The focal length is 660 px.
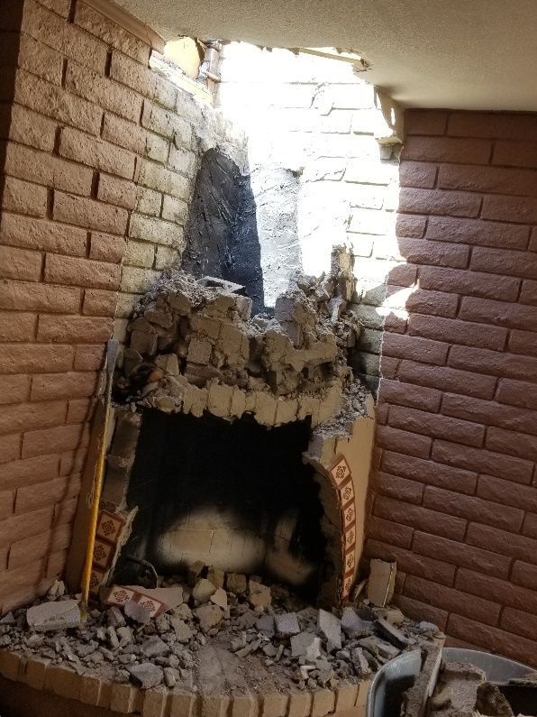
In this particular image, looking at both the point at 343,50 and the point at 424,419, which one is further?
the point at 424,419

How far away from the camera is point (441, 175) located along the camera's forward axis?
11.2ft

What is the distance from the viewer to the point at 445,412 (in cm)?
340

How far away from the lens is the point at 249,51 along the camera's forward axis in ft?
12.9

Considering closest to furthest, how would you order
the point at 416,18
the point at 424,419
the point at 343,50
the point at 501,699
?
1. the point at 501,699
2. the point at 416,18
3. the point at 343,50
4. the point at 424,419

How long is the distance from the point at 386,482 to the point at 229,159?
6.45 feet

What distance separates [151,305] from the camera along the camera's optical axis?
10.3 ft

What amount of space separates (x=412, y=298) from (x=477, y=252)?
39 cm

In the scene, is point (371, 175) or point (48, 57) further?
point (371, 175)

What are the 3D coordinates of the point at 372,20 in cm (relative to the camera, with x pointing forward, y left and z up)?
(246, -37, 122)

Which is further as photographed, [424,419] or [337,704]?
[424,419]

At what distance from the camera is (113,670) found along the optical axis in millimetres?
2683

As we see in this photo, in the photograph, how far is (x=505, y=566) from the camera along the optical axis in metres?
3.26

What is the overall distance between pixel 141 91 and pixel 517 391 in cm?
222

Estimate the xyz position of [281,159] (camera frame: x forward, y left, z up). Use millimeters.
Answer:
(3825, -73, 1128)

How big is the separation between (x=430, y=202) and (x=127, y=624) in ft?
8.33

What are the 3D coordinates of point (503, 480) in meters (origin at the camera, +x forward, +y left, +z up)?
(3.26, -1.15, -0.60)

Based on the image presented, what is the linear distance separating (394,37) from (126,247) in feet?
4.62

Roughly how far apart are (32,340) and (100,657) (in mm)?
1349

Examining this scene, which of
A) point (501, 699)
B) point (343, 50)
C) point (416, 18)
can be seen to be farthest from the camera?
point (343, 50)

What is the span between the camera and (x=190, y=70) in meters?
3.76

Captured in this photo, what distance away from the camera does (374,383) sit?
3.60 meters

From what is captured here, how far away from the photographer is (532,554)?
3190 mm
